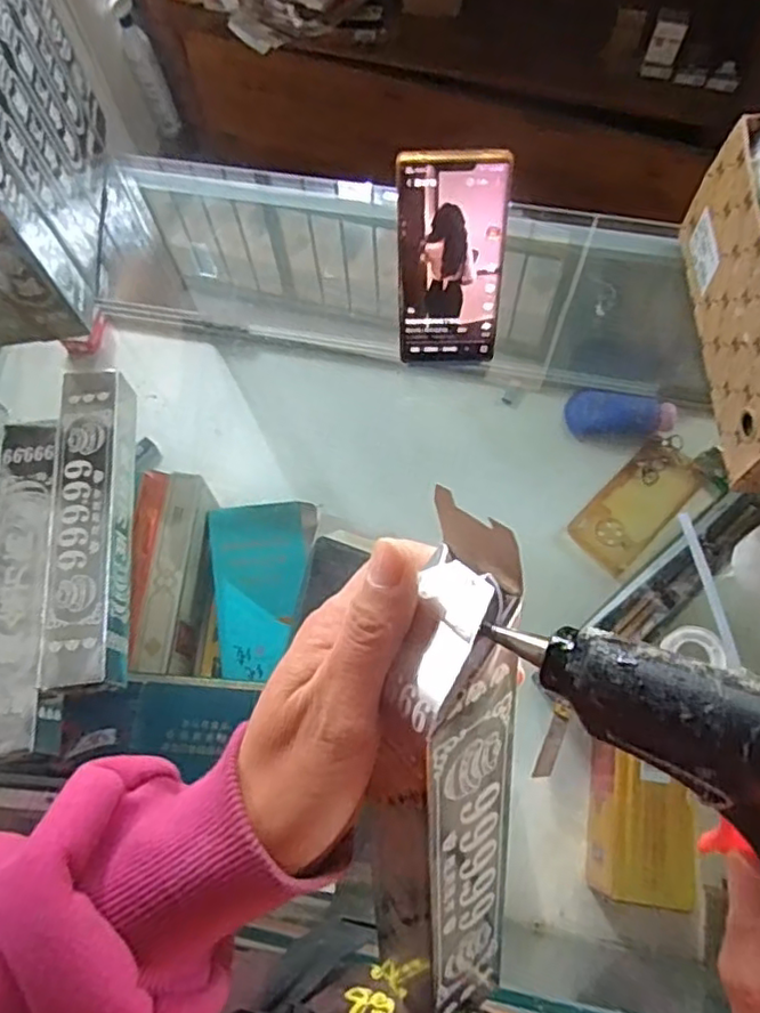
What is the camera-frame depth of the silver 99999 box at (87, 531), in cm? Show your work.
Edge pixels: (105, 371), (81, 686)
Physical size across the view: about 22.5 cm
Apparent size = sqrt((105 - 81)^2 + (686 - 371)^2) = 316 px
Focal length: about 680 px
Distance from the camera = focal length * physical size / apparent size = 680 * 22.5 / 316 = 48.4 cm
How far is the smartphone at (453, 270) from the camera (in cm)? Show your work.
Edge pixels: (453, 151), (457, 363)
Physical size across the view: about 15.1 cm
Apparent size = sqrt((457 - 453)^2 + (363 - 151)^2) = 212 px
Distance from the camera = focal length * physical size / apparent size = 680 * 15.1 / 212 = 48.4 cm
